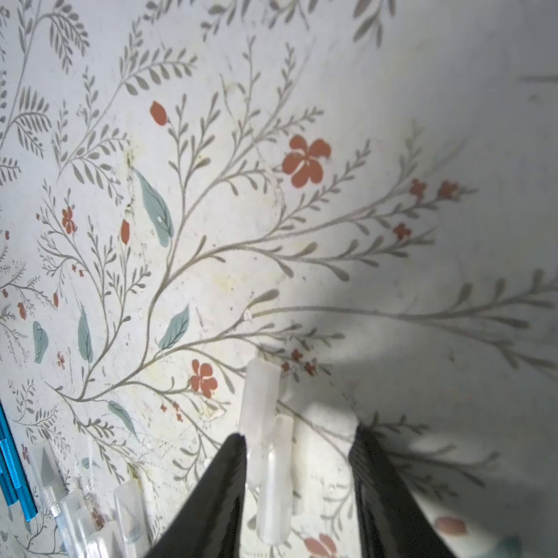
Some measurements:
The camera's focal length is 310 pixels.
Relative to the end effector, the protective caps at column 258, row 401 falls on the left.
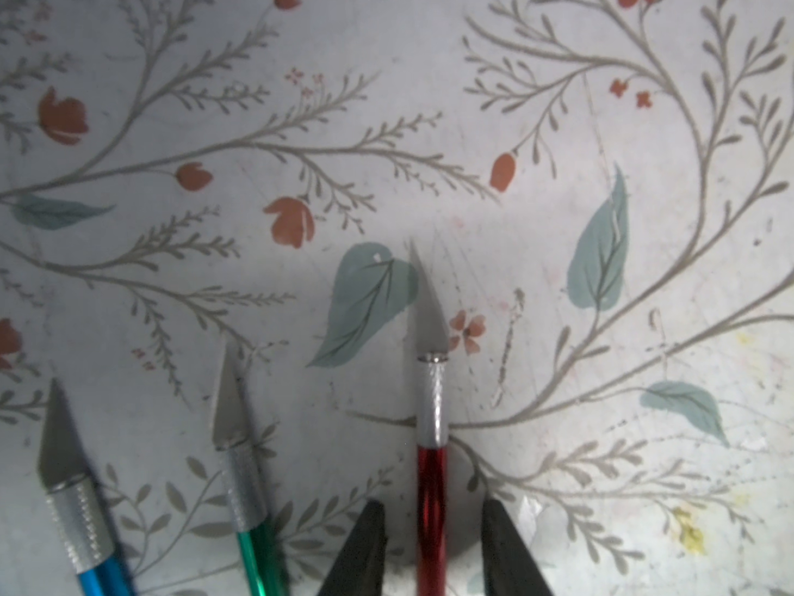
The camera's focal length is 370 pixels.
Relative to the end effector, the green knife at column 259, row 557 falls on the left.
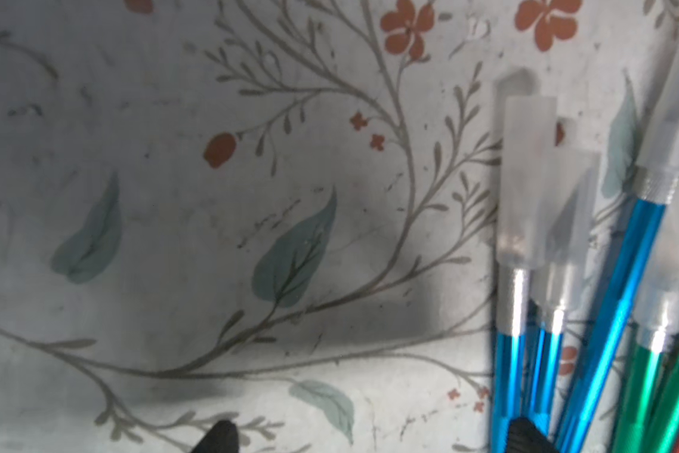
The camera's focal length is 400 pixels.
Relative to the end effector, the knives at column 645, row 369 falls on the right.
